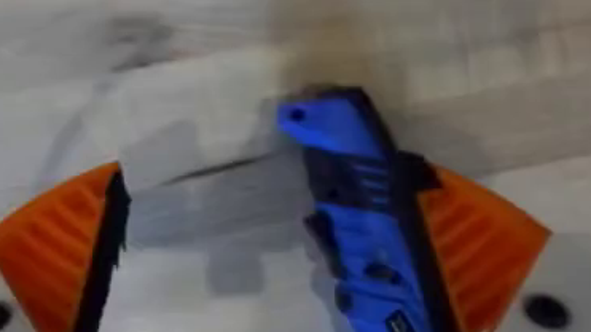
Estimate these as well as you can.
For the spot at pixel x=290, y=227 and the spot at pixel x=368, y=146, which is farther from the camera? The spot at pixel x=290, y=227.
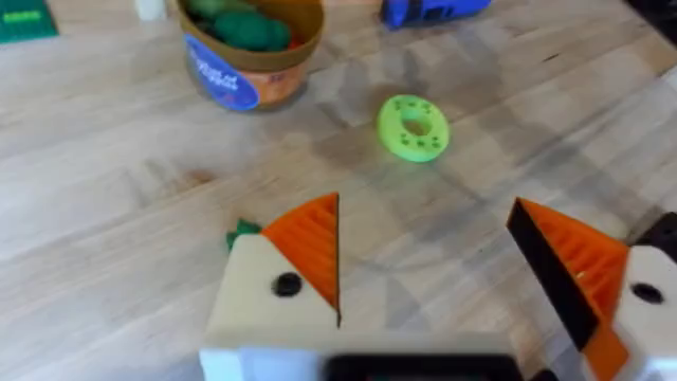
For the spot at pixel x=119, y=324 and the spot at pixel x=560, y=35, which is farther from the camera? The spot at pixel x=560, y=35.
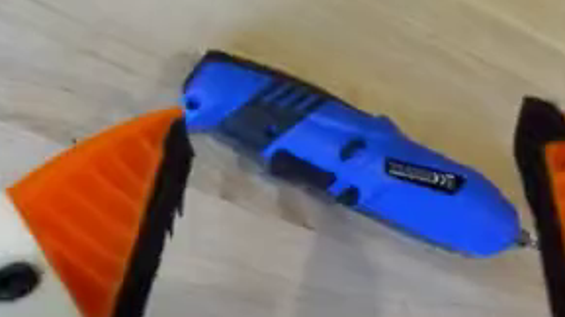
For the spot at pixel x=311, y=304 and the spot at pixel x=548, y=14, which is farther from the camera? The spot at pixel x=548, y=14.
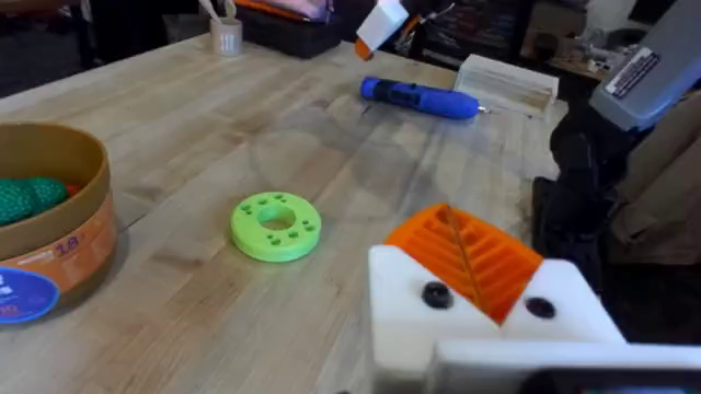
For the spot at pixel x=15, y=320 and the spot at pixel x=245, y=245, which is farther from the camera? The spot at pixel x=245, y=245.
